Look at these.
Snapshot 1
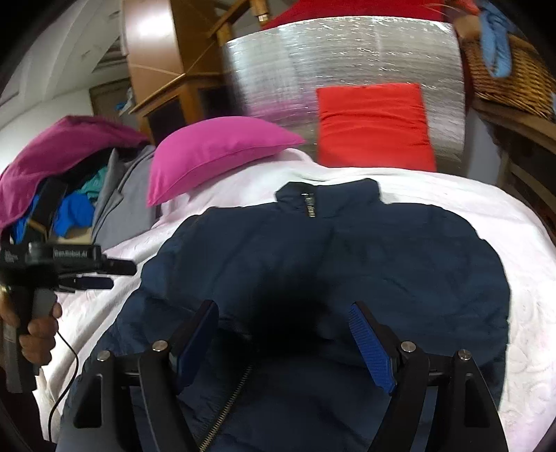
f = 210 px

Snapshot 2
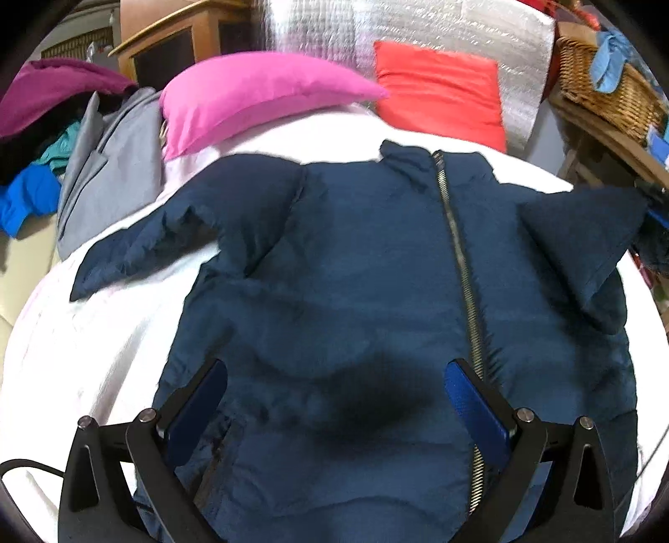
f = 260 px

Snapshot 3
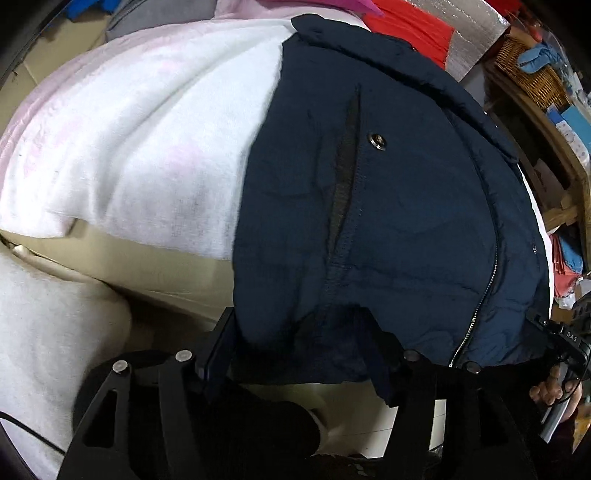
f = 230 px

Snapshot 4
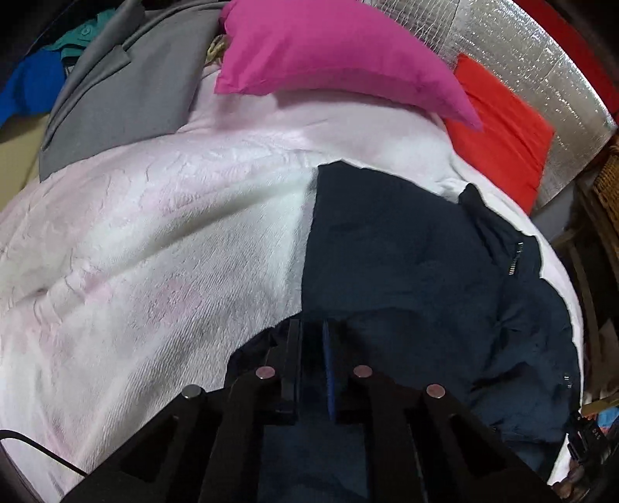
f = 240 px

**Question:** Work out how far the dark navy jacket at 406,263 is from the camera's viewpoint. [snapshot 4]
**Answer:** 14.3 cm

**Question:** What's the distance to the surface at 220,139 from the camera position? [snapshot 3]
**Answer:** 12.7 cm

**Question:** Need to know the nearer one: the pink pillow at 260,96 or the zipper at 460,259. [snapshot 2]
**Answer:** the zipper

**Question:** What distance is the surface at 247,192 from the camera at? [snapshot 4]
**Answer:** 19.6 cm

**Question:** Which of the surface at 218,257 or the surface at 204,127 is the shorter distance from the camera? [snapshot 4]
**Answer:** the surface at 218,257

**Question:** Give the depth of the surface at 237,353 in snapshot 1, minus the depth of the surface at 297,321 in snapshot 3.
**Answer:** 6.7 cm

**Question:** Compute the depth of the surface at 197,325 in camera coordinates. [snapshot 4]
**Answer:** 13.6 cm

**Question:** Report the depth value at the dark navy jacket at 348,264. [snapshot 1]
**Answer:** 19.2 cm

